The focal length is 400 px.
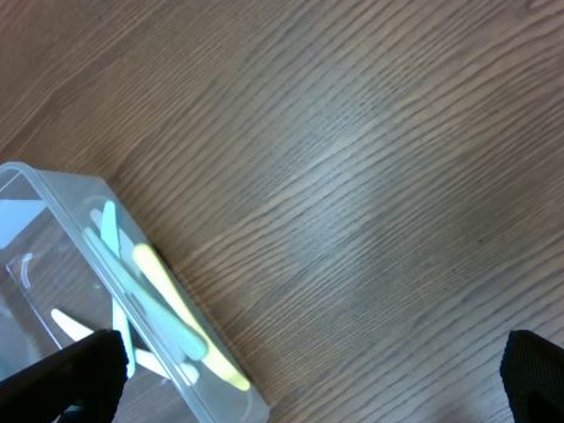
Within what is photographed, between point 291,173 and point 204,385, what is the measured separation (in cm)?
19.8

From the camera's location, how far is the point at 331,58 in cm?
34.6

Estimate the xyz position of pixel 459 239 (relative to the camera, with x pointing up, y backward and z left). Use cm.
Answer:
(-2.4, -32.8, -15.1)

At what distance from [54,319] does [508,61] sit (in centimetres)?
50.2

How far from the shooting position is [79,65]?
415 mm

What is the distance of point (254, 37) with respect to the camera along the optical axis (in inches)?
14.29

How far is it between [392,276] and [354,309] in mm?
46

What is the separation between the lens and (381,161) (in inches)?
13.42

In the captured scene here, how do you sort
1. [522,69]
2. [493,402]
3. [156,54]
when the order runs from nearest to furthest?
[522,69], [493,402], [156,54]

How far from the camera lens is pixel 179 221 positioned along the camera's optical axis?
39.8 centimetres

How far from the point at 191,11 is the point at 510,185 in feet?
1.070

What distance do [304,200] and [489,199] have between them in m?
0.158

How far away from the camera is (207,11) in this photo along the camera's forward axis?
37.3 centimetres

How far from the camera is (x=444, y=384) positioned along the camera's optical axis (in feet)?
1.117

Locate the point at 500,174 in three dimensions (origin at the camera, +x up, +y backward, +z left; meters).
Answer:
(0.030, -0.315, -0.181)

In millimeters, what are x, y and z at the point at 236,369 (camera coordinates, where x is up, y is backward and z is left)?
(-150, -383, 43)

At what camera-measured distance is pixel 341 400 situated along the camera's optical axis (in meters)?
0.367

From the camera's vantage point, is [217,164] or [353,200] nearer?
[353,200]

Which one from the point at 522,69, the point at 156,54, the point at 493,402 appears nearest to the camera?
the point at 522,69

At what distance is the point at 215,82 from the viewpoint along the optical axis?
37.7cm

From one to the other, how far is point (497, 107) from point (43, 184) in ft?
1.198

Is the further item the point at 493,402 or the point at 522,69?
the point at 493,402
